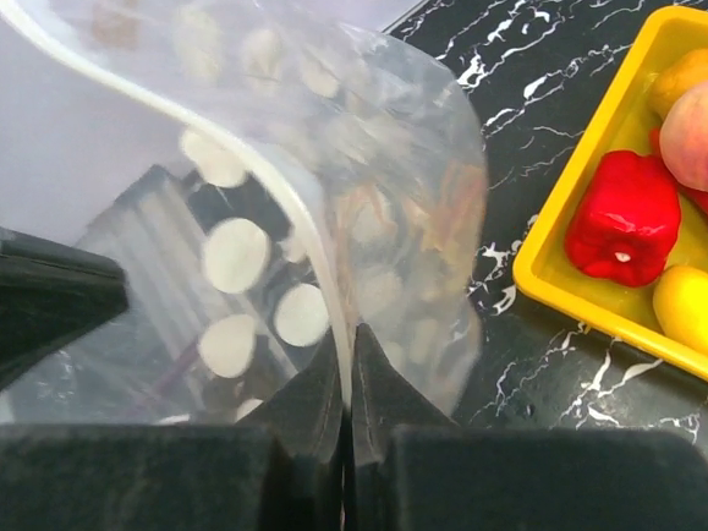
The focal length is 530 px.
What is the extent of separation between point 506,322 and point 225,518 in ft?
1.324

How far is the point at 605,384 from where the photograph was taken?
1.250ft

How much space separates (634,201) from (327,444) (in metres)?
0.341

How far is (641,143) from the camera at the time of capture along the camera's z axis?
1.383 ft

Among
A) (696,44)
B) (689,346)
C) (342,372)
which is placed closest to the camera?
(342,372)

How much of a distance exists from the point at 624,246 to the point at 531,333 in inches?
3.73

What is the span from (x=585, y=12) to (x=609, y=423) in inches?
14.11

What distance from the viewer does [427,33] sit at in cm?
51.6

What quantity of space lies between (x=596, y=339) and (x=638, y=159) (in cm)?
13.3

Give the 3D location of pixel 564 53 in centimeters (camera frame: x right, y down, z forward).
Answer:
(18.8, -18.9, 47.0)

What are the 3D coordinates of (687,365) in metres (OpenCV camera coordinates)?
(0.203, 0.061, 0.318)

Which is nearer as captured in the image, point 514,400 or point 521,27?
point 514,400

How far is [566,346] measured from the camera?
1.298 feet

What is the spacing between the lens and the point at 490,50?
0.491 meters

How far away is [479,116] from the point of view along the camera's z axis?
473mm

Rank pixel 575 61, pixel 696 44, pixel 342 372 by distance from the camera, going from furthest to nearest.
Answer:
pixel 575 61 > pixel 696 44 > pixel 342 372

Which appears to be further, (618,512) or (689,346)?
(689,346)

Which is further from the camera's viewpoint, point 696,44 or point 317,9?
point 317,9

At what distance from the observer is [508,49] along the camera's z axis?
0.487 meters

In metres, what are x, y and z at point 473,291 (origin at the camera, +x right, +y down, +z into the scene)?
(0.096, 0.021, 0.427)

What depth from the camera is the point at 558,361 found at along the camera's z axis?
395 millimetres

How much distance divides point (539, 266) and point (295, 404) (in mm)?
325

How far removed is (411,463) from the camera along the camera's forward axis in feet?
0.114
